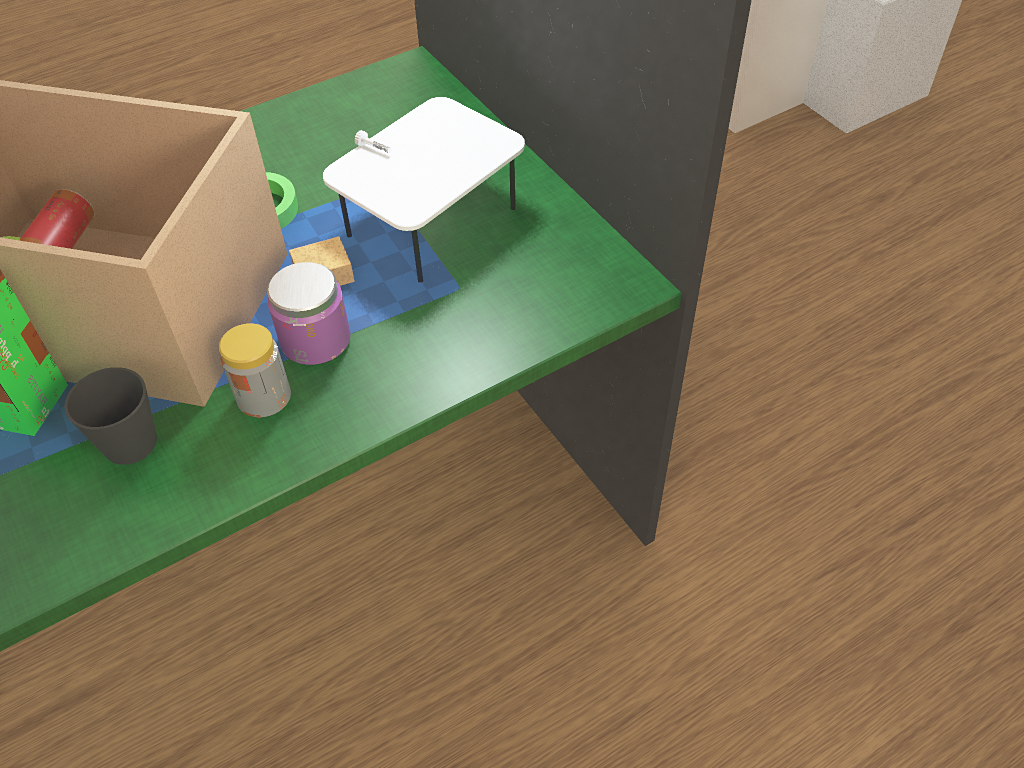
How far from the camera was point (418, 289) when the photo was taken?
124.8 centimetres

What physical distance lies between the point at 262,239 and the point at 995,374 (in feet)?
4.78

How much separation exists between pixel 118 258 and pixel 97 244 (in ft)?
1.24

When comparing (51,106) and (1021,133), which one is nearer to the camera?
(51,106)

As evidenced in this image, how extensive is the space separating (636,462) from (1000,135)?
148.4 cm

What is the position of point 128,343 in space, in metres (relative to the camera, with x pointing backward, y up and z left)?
(-1.072, 0.044, 0.417)

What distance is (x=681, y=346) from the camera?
4.285ft

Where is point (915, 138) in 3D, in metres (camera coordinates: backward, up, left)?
(-2.406, 0.600, -0.986)

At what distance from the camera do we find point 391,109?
4.897 feet

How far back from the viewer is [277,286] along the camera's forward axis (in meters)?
1.12

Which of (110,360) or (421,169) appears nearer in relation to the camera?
(110,360)

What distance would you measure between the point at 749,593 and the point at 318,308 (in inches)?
36.48

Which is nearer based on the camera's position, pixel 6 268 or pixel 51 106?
pixel 6 268

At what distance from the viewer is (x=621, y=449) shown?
1.61 m

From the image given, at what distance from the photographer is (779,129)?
2.44 meters

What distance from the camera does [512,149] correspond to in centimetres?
125.2

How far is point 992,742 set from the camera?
58.39 inches
